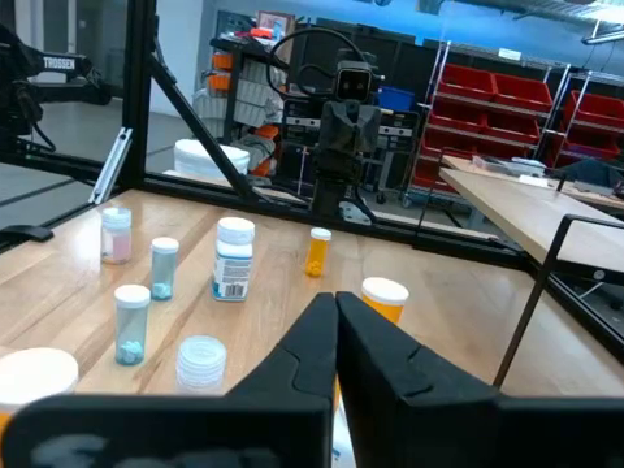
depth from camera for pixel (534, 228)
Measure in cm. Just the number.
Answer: 41.0
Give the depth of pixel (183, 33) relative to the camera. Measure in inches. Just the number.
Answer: 176.7
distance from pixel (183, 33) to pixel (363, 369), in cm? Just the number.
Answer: 513.5
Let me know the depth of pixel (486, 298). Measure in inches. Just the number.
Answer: 23.8
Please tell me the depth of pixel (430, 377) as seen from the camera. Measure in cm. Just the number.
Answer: 6.2
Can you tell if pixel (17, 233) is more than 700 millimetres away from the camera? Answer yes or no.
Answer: No
